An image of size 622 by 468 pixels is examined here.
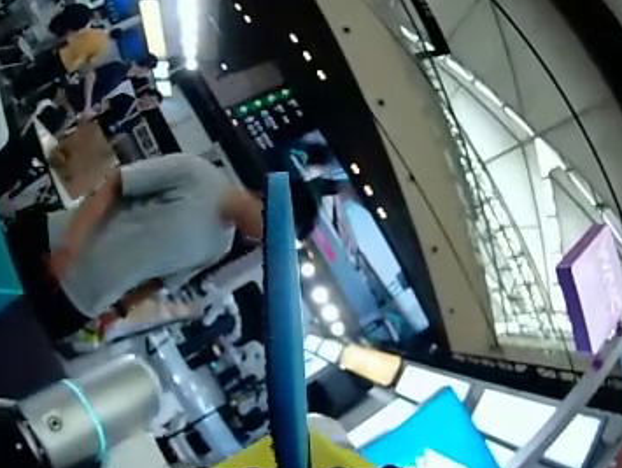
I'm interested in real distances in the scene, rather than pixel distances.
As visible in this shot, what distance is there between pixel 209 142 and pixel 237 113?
773 mm

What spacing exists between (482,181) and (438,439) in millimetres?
5672

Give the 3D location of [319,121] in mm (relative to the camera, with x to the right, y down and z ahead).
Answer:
(176, -2182, 6970)

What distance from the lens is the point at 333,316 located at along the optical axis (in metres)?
6.525

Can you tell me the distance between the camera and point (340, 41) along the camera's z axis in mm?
6063

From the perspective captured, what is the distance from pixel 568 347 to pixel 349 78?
18.971 feet

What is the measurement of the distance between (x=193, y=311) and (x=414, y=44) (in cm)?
594.7

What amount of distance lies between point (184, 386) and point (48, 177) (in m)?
1.578

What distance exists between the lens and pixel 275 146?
22.282ft

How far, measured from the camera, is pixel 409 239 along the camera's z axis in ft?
21.728

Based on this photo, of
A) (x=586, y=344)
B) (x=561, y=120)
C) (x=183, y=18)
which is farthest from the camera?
(x=183, y=18)

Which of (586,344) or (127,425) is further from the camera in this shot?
(586,344)

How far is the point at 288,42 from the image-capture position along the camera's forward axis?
21.177 feet

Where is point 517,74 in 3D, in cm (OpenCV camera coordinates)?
(326.5, -266.9, 488.8)

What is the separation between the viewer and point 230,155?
21.752 feet

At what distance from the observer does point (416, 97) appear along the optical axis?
6.256 m

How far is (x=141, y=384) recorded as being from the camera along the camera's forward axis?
382 mm

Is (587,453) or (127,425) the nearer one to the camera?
(127,425)

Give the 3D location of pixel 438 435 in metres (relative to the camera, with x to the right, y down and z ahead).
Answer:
(0.504, 0.757, 1.213)

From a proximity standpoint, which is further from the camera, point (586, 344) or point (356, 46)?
point (356, 46)

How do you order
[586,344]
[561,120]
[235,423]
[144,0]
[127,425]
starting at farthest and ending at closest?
[144,0], [561,120], [235,423], [586,344], [127,425]

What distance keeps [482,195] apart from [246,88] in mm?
4703

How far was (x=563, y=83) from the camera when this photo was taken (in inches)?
178.43
